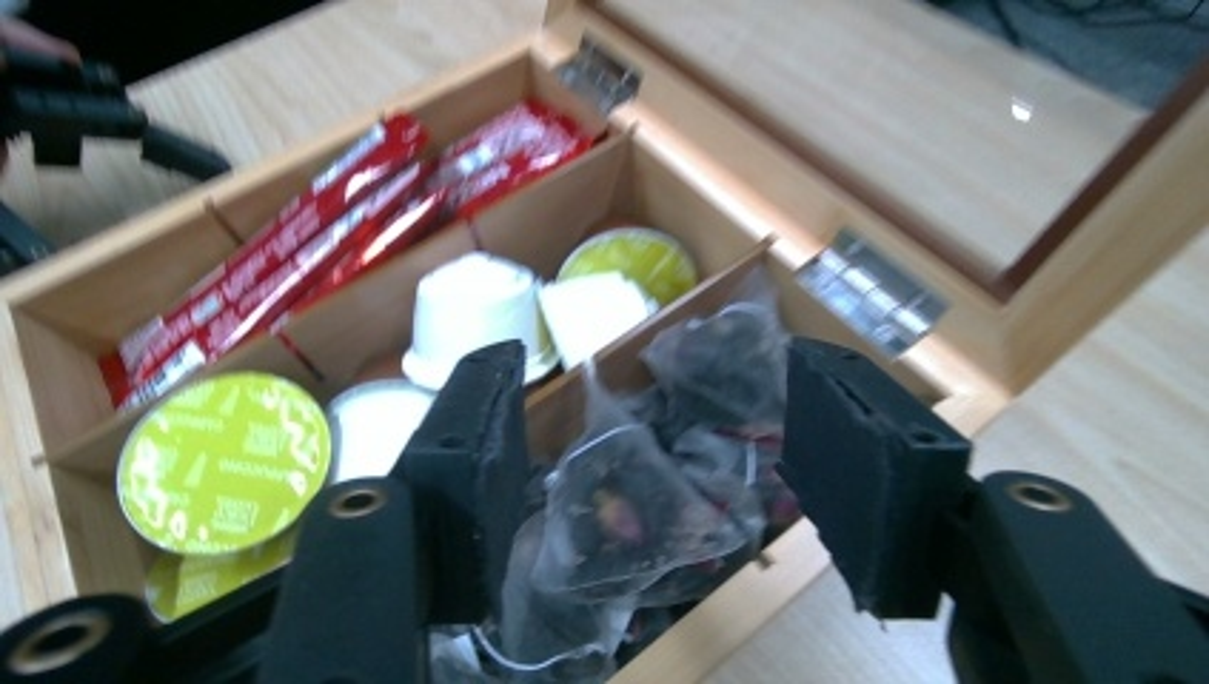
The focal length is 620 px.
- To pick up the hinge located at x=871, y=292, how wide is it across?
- About 2.1 cm across.
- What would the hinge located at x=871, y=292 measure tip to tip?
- I'd say 3.8 cm.
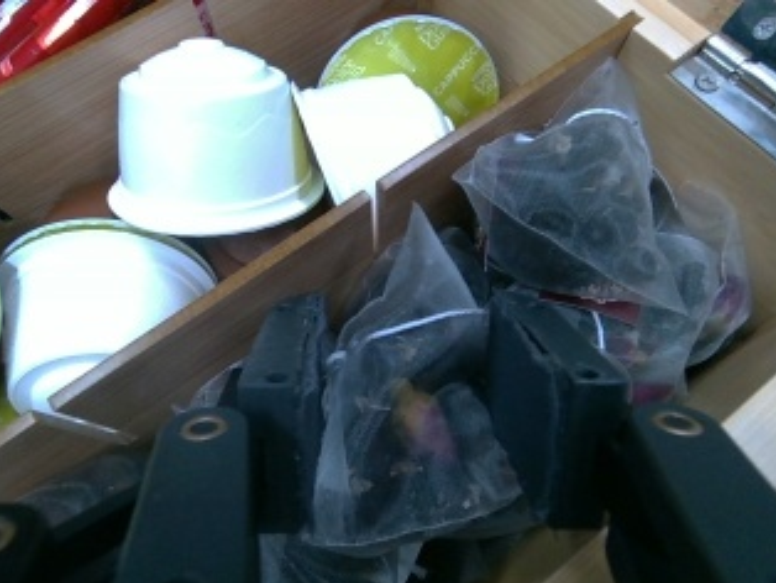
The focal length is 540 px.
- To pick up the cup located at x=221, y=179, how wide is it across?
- About 4.0 cm across.
